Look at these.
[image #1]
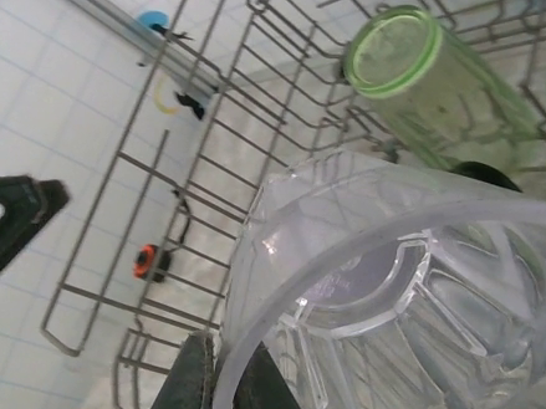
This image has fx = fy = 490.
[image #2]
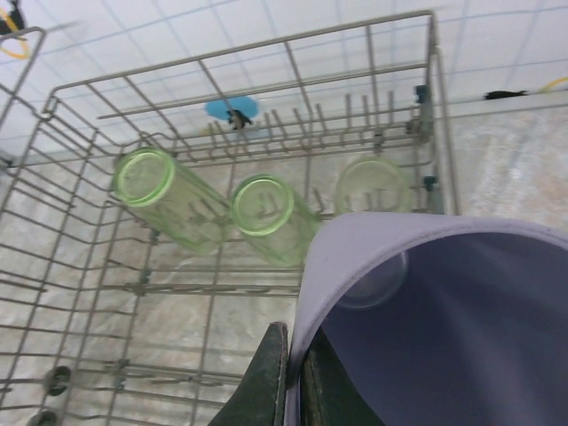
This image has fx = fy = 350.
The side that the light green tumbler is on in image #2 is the left.
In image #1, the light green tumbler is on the right.
